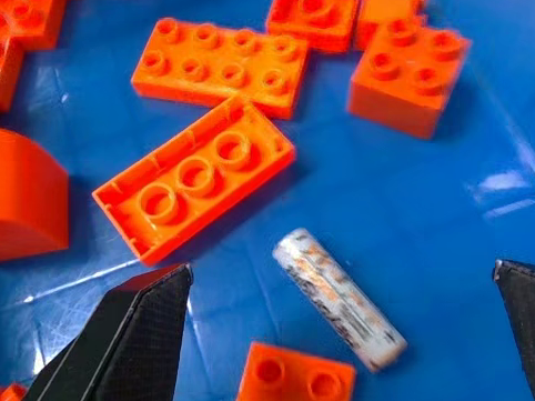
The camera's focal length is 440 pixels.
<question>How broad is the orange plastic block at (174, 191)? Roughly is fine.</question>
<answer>approx. 3cm</answer>
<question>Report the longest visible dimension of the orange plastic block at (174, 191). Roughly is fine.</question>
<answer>approx. 6cm</answer>
